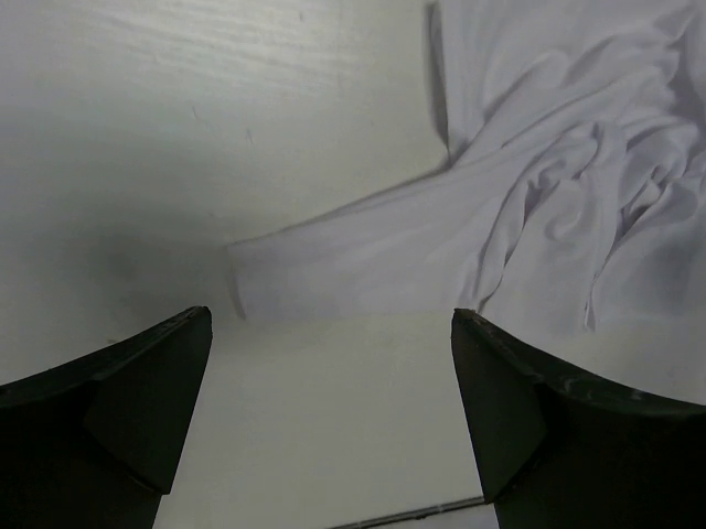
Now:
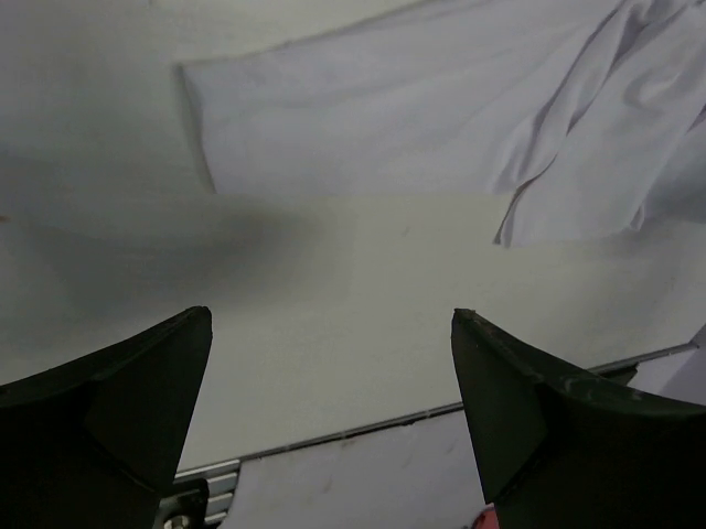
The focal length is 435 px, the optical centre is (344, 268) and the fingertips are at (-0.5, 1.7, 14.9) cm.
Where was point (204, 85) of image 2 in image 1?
[239, 256]
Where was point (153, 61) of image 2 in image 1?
[209, 245]
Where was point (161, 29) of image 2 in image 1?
[214, 228]
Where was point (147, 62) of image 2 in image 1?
[205, 246]
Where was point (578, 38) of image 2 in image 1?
[493, 203]
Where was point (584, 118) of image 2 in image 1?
[515, 252]
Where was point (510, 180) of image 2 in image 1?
[467, 299]
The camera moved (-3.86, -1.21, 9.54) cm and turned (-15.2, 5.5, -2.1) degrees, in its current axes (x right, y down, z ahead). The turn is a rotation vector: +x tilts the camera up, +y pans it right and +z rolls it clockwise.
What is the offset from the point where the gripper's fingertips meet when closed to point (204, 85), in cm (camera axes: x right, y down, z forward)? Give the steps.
Match in image 1: (239, 256)
Lens distortion: small
Without the rotation = (239, 256) rotated by (15.2, -5.5, 2.1) degrees = (190, 130)
Shift in y = 130 - 85 = 45 px
Pixels from centre = 130 - 268 = -138 px
Depth = (focal length · move down - pixels from centre · move ahead) / shift = (435 · (-1.21) - (-138) · 9.54) / 45 = (-526.35 - (-1316.52)) / 45 = 790.17 / 45 = 17.6 cm
Right of the camera = (x - centre x) · depth / focal length = (204 - 344) · 17.6 / 435 = -5.7 cm
Down from the camera = (y - centre y) · depth / focal length = (85 - 268) · 17.6 / 435 = -7.4 cm
From the fingertips = (right, down, depth) - fingertips = (-5.7, -7.4, 17.6) - (-0.5, 1.7, 14.9) = (-5.2, -9.1, 2.7) cm
Between the fingers? no
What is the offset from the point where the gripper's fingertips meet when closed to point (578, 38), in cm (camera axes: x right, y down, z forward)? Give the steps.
Match in image 1: (493, 203)
Lens distortion: small
Without the rotation = (493, 203) rotated by (15.2, -5.5, 2.1) degrees = (461, 86)
Shift in x = 461 - 578 = -117 px
Pixels from centre = 461 - 344 = 117 px
Depth = (focal length · move right - pixels from centre · move ahead) / shift = (435 · (-3.86) - 117 · 9.54) / (-117) = (-1679.1 - 1116.18) / (-117) = -2795.28 / (-117) = 23.9 cm
Right of the camera ≈ 13.1 cm
Down from the camera ≈ -12.9 cm
From the fingertips = (right, down, depth) - fingertips = (13.1, -12.9, 23.9) - (-0.5, 1.7, 14.9) = (13.6, -14.6, 9.0) cm
Between the fingers? no
